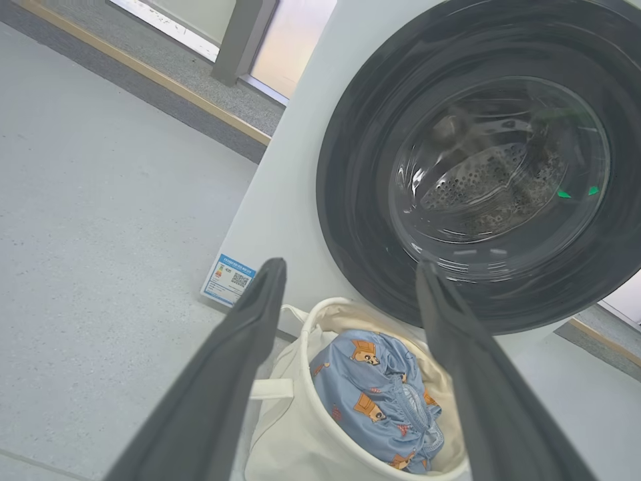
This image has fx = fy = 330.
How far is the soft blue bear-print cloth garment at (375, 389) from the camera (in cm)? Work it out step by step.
Real span ≈ 23.2 cm
Edge pixels: (332, 342), (435, 455)
Span in the image = √((435 - 332)² + (455 - 342)²) = 153 px
Depth = focal length × real span / span in the image = 330 × 23.2 / 153 = 50.0 cm
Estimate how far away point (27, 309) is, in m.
0.48
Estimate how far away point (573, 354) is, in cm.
145.5
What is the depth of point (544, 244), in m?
0.53
